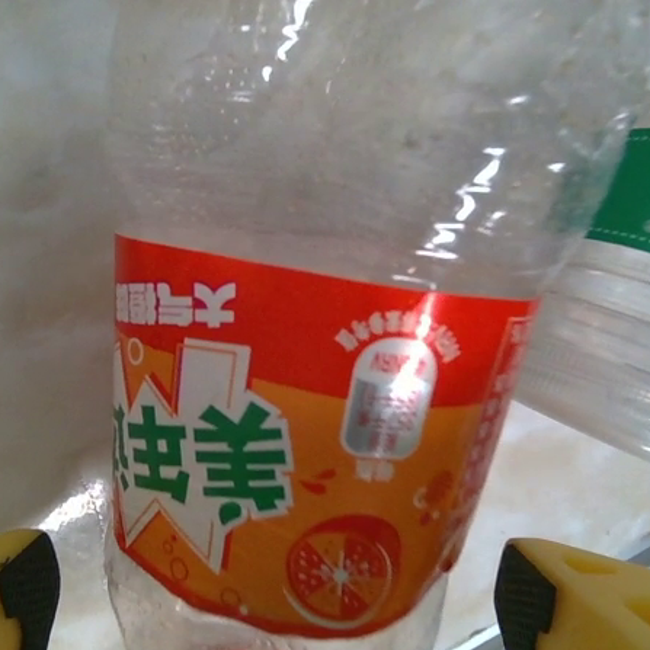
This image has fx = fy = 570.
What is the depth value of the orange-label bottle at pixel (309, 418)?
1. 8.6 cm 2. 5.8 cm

2.

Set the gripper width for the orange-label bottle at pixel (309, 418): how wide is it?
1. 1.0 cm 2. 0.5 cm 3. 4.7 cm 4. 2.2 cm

3.

